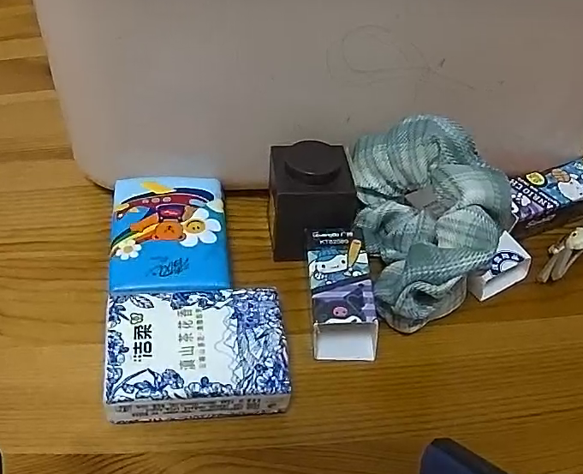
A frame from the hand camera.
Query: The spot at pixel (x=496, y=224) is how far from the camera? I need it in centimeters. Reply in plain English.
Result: It's roughly 22.8 centimetres from the lens.
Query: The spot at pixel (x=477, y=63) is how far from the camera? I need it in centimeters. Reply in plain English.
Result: It's roughly 25.2 centimetres from the lens.
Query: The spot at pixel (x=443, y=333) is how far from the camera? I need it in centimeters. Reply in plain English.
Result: It's roughly 25.5 centimetres from the lens.
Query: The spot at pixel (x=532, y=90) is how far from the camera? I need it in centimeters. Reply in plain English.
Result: It's roughly 27.0 centimetres from the lens.
